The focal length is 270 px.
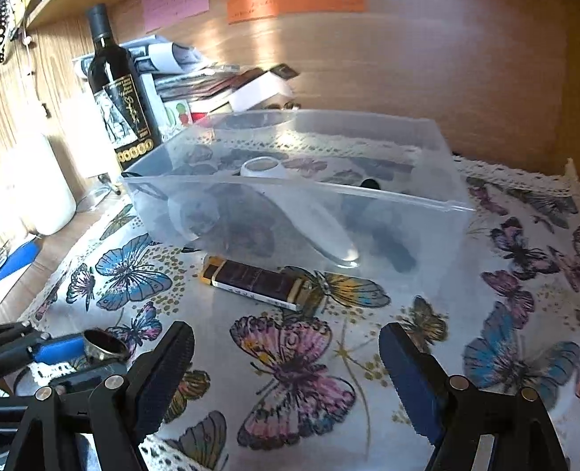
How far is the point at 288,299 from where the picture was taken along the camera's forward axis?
170 mm

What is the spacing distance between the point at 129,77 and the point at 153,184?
0.211 m

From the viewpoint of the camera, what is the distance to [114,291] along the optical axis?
0.647 ft

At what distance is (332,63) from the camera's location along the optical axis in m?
0.337

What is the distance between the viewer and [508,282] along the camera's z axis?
0.535 feet

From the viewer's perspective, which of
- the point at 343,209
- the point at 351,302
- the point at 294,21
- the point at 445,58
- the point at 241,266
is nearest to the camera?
the point at 343,209

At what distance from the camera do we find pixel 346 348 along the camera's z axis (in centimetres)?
14.7

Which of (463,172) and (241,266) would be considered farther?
(463,172)

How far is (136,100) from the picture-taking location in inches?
11.19

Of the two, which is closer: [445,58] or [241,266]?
[241,266]

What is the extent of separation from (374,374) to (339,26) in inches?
15.93

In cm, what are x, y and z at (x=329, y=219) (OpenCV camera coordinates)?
(2.3, -0.9, 15.9)

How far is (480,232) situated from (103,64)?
0.463 metres

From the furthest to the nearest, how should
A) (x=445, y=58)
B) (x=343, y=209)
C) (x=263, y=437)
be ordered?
(x=445, y=58)
(x=343, y=209)
(x=263, y=437)

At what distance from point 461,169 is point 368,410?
30.5cm

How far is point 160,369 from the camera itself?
0.241 ft

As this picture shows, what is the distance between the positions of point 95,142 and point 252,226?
1.250ft

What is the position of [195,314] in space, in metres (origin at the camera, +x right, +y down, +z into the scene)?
(-0.065, 0.054, 0.175)

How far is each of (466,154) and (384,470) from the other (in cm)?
41.6

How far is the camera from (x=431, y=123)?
22.1 cm

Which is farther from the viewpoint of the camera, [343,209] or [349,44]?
[349,44]

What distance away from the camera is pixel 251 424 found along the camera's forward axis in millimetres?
115

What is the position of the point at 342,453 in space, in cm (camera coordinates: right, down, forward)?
(2.6, 10.4, 10.0)
